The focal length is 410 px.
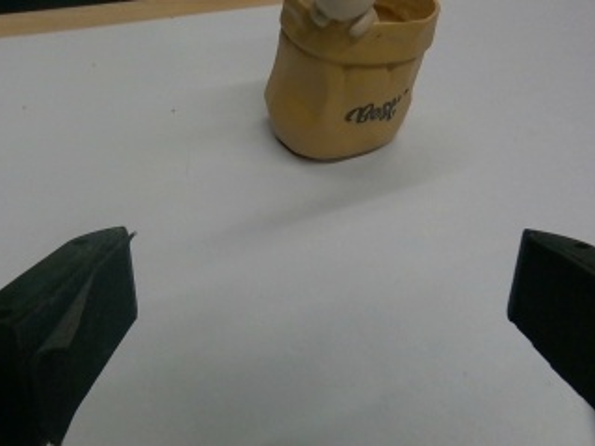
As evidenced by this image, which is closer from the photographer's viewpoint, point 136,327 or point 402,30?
point 136,327

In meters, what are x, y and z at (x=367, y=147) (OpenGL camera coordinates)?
(0.040, 0.043, -0.235)

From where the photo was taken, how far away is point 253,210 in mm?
203

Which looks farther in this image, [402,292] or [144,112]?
[144,112]

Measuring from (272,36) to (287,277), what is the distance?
24.0 cm

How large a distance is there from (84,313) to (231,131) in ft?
0.624

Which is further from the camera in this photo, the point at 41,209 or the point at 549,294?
the point at 41,209

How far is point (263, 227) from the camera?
0.197m

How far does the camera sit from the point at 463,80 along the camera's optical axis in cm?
31.4

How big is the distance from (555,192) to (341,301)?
0.153 m

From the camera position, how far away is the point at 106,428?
0.430 ft

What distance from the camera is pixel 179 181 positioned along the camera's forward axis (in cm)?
21.2

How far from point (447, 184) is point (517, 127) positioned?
0.299ft

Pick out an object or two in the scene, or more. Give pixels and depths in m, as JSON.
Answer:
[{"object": "tan cup", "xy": [348, 78], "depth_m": 0.194}]

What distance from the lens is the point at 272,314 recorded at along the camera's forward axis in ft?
0.543

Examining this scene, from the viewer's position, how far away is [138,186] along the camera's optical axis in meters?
0.206

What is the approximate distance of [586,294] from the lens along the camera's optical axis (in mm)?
76

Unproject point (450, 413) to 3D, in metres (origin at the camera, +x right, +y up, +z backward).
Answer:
(0.055, -0.069, -0.147)
